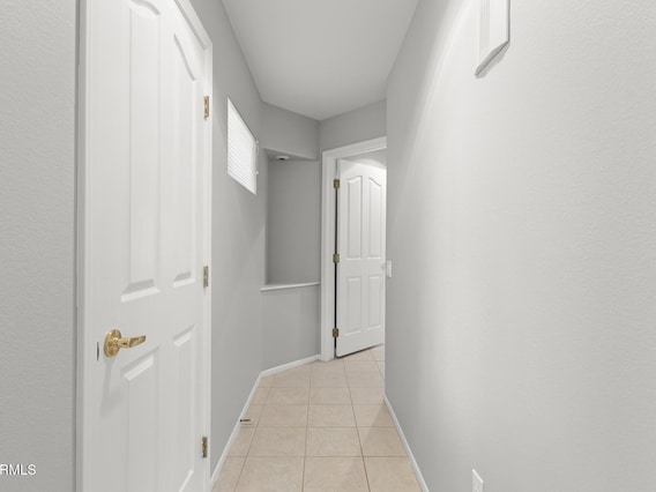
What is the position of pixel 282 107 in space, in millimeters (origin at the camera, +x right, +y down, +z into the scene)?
(-461, -1390, 3437)

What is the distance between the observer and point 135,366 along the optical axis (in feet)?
3.50

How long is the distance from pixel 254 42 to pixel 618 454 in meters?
2.63

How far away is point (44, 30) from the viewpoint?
68 cm

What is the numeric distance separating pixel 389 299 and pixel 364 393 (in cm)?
91

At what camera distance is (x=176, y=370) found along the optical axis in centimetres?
136

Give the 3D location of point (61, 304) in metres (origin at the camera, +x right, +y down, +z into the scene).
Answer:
(-0.59, 0.13, 0.74)

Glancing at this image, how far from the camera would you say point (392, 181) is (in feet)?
8.44

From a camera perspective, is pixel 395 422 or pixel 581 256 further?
pixel 395 422

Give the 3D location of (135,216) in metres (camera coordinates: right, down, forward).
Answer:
(-0.59, -0.09, 1.05)

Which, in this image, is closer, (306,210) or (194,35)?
(194,35)

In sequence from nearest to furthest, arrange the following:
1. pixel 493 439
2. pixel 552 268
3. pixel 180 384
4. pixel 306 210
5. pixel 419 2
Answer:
pixel 552 268 < pixel 493 439 < pixel 180 384 < pixel 419 2 < pixel 306 210

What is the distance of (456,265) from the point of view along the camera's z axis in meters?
1.36

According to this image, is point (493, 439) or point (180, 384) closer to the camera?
point (493, 439)

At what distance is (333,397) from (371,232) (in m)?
1.93

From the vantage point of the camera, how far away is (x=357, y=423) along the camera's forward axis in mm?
2421

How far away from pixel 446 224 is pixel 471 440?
0.82 m

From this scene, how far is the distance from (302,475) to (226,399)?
23.7 inches

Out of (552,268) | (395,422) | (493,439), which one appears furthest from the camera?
(395,422)

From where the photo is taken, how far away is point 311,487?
175 centimetres

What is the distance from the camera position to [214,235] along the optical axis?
180 cm

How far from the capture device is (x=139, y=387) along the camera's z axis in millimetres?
1083

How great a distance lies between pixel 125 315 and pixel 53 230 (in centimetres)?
37
